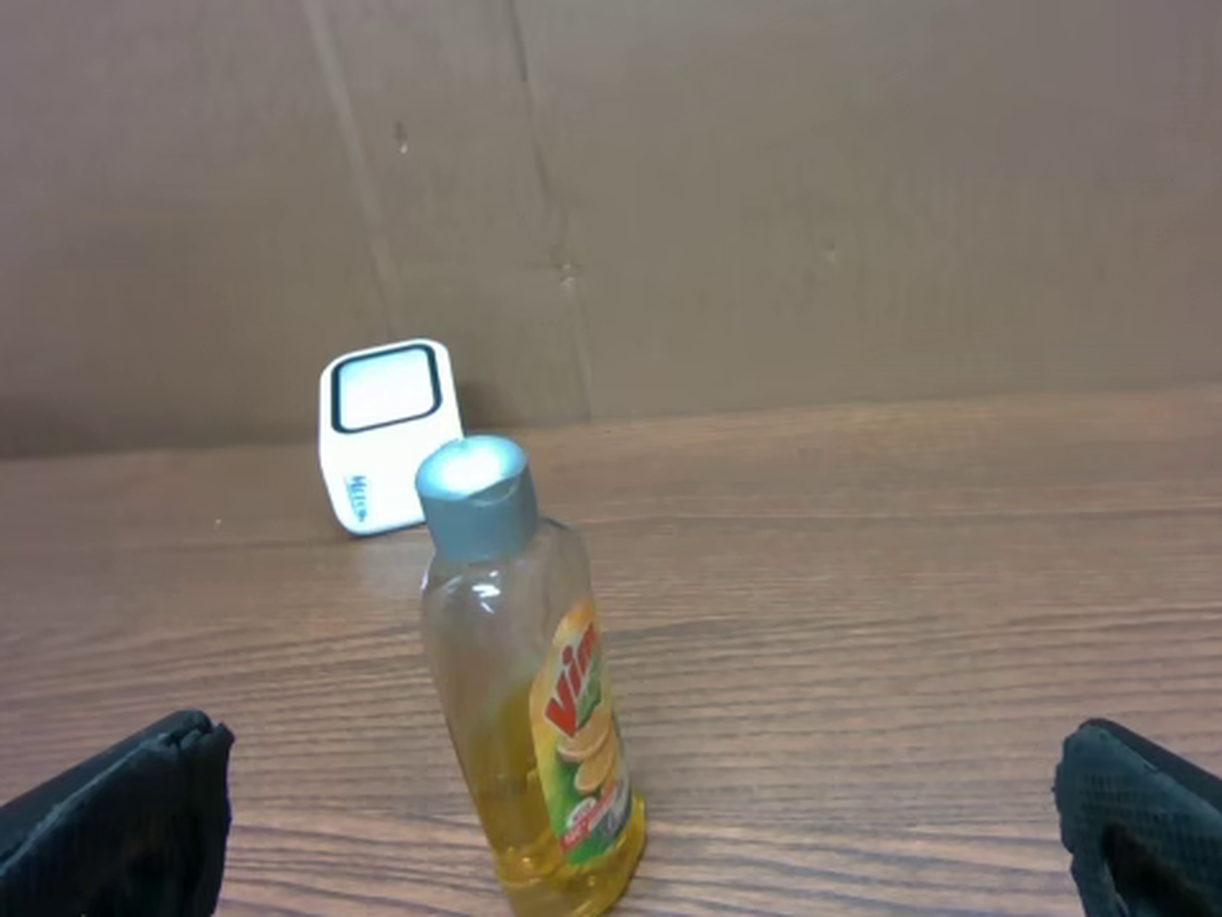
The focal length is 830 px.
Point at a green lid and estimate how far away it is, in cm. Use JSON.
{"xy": [477, 492], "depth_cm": 21.6}
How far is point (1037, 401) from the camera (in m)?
0.576
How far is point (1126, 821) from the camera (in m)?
0.082
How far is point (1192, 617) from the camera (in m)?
0.360
